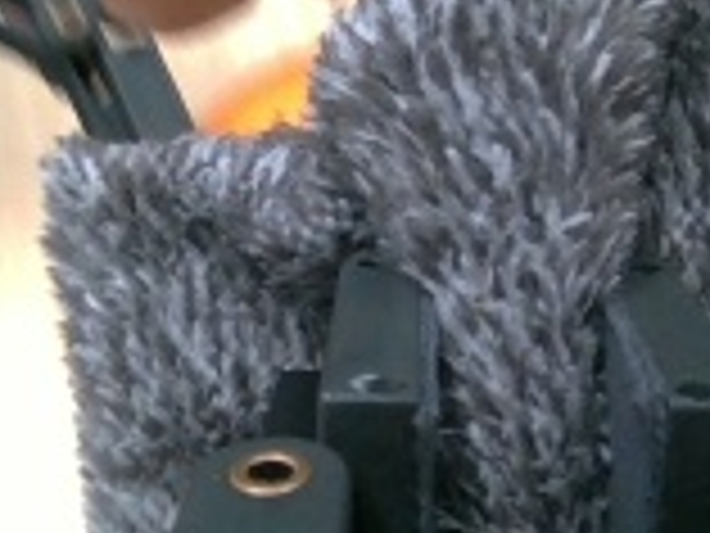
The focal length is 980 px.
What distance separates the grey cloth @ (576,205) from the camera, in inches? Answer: 3.4in
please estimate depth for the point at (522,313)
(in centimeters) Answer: 8.7cm
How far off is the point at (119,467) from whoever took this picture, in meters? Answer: 0.100m
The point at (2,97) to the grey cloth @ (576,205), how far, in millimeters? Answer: 333mm
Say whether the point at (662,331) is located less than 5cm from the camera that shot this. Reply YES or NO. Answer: NO
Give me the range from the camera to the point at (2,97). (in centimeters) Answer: 37.6cm
